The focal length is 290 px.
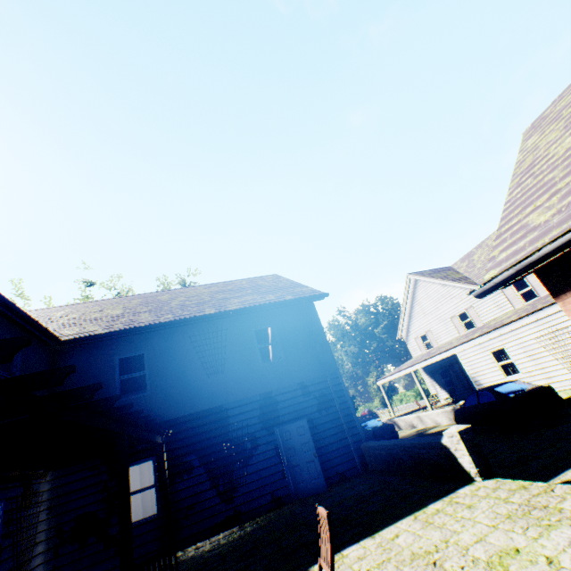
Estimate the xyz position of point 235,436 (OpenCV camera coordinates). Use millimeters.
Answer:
(-1728, 5185, 9789)

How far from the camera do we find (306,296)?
12.7 m

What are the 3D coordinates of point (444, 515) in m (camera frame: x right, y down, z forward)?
(2.79, 4.02, 5.00)

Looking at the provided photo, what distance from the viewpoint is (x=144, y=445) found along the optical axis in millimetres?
9141

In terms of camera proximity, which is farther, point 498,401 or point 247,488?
point 498,401

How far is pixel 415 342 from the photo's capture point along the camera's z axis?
28016 mm

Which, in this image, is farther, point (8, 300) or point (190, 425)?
point (190, 425)

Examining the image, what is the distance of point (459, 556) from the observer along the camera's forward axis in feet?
12.3

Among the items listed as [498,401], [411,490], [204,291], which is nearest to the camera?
[411,490]

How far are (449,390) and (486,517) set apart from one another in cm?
1994

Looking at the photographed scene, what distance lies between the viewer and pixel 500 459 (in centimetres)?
845

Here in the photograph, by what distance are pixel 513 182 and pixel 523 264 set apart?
12.7 ft

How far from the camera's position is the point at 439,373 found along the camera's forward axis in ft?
85.0

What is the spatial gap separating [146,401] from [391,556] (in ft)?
27.5

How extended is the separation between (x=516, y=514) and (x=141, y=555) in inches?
362

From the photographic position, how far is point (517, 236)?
4.97 m

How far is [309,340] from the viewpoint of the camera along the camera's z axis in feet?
40.0

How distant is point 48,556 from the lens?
24.7 ft

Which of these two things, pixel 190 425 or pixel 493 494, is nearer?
pixel 493 494

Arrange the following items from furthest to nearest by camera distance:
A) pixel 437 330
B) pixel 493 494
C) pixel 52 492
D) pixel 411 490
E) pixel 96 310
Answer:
pixel 437 330 > pixel 96 310 > pixel 52 492 > pixel 411 490 > pixel 493 494

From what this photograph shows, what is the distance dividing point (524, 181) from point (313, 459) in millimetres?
9724

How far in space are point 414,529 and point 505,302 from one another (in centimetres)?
1970

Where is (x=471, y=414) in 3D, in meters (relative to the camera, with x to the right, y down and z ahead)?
(8.39, 5.81, 12.88)
